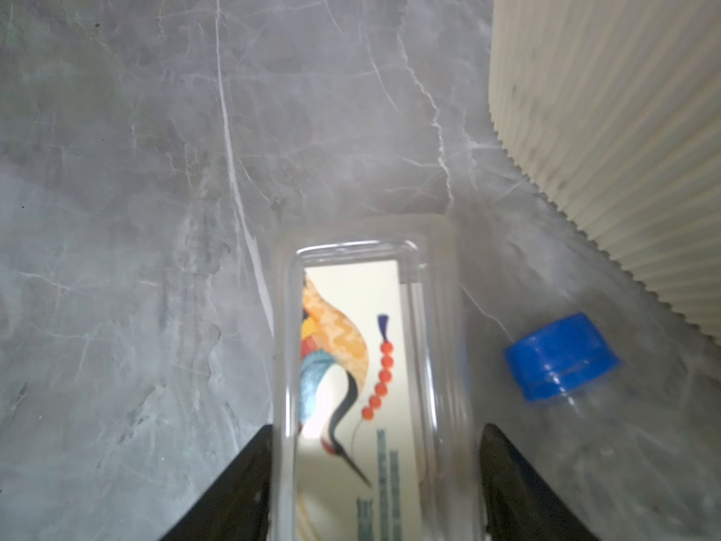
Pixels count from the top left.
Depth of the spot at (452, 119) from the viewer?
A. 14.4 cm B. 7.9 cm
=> A. 14.4 cm
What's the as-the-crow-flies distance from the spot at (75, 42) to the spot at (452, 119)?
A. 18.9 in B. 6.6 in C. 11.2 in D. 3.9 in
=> C. 11.2 in
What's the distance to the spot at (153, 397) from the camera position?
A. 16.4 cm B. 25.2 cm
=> A. 16.4 cm
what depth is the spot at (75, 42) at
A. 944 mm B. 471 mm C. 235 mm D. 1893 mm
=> C. 235 mm
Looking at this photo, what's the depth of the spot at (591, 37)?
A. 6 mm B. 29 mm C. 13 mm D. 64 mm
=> D. 64 mm
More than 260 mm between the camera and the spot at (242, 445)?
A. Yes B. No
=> B. No
